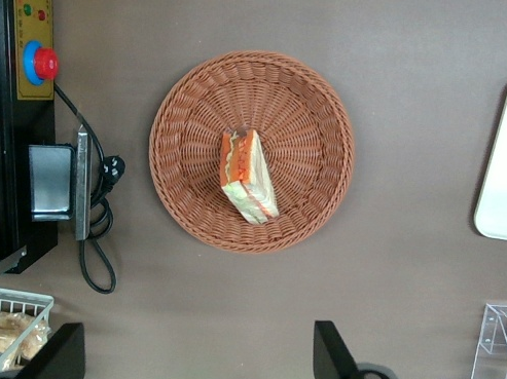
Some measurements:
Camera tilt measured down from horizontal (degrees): 77
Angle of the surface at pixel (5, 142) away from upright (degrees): 32
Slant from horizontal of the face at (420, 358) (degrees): 0
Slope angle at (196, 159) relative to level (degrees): 1
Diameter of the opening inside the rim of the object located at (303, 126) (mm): 274
